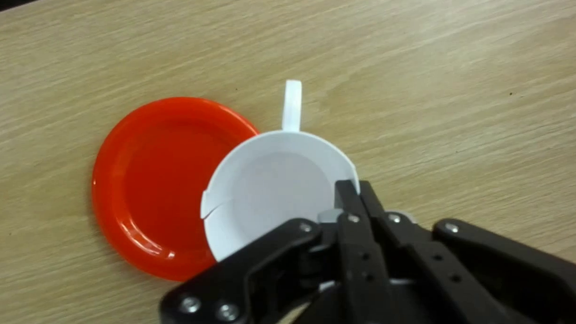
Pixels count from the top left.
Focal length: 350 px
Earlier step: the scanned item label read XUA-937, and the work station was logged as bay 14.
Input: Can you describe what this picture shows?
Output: A black robotic gripper is at a white cup with a handle, which overlaps a red-orange plate on a wood-grain table.
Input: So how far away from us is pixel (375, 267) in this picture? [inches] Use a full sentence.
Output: The distance between the lens and pixel (375, 267) is 3.6 inches.
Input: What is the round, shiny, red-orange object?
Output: It is a plate.
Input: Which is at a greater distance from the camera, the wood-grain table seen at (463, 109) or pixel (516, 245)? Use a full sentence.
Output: Looking at the wood-grain table seen at (463, 109) and pixel (516, 245), the one further back is the wood-grain table seen at (463, 109).
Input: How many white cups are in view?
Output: There is one white cup.
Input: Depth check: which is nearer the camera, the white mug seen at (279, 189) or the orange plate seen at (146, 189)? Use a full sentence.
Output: In the depth comparison of the white mug seen at (279, 189) and the orange plate seen at (146, 189), the closer one is the white mug.
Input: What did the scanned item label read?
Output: XUA-937
